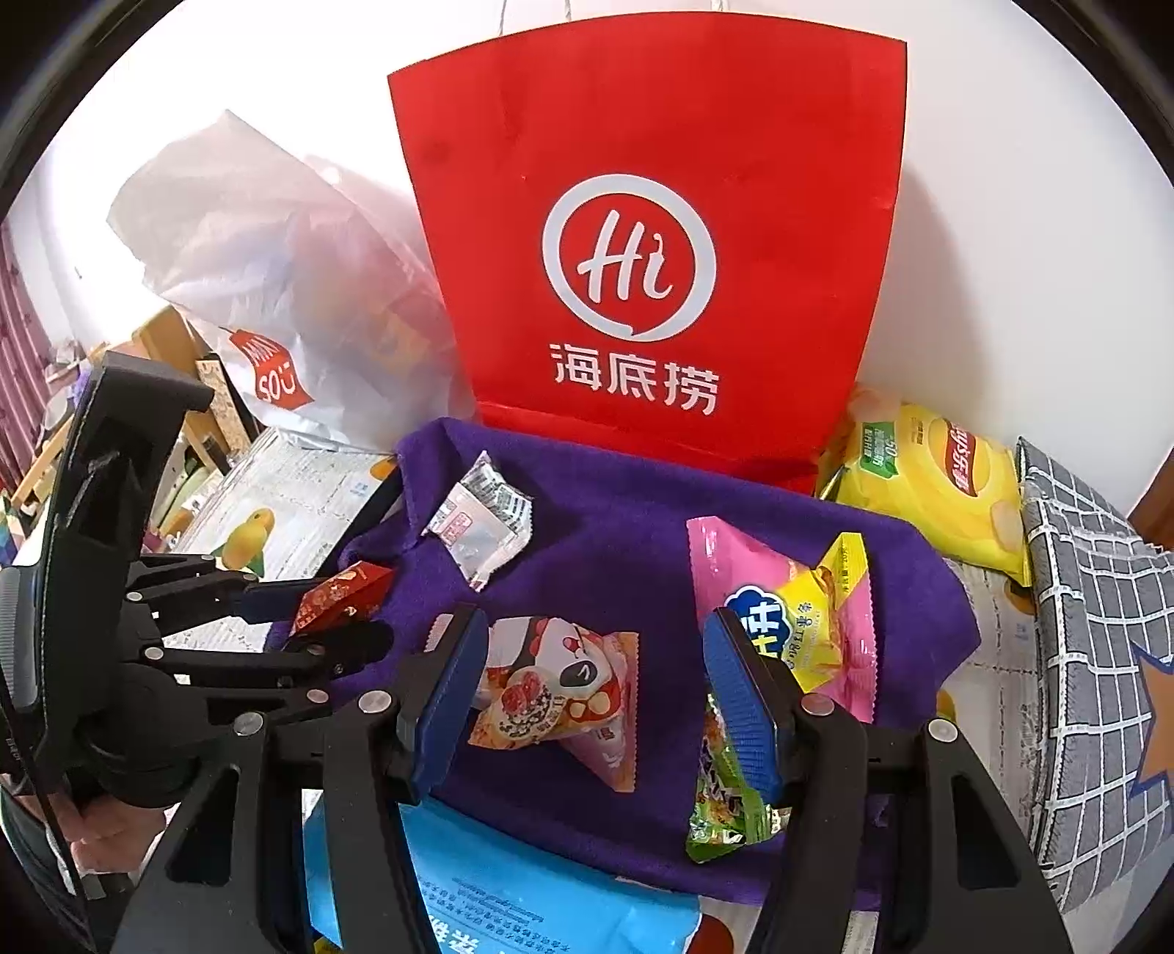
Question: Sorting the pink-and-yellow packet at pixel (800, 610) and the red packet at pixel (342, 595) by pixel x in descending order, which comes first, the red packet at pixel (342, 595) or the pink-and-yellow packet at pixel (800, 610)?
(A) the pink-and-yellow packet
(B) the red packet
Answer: A

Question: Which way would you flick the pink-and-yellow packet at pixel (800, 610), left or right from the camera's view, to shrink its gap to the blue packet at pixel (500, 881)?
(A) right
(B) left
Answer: B

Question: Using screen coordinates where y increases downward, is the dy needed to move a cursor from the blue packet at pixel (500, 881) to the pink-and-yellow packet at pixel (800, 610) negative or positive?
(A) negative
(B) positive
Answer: A

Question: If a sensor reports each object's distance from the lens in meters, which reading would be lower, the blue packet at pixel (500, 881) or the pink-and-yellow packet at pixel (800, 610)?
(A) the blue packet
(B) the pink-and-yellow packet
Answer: A

